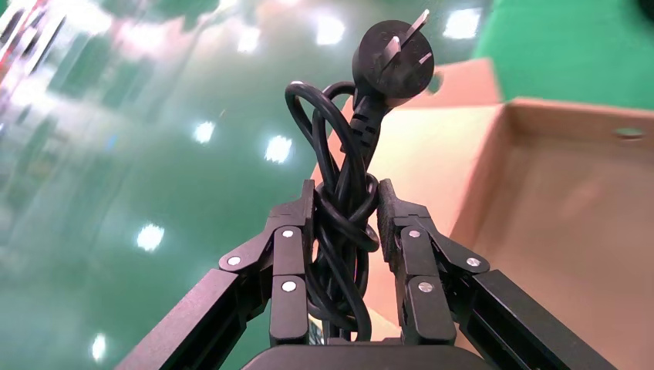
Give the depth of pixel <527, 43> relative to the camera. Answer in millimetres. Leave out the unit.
372

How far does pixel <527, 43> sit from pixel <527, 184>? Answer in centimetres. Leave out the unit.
16.8

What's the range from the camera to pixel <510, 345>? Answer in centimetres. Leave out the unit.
8.8

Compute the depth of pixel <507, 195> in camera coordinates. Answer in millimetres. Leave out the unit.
331

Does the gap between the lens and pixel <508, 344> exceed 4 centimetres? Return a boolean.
True

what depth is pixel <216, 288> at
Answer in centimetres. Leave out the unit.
9.3

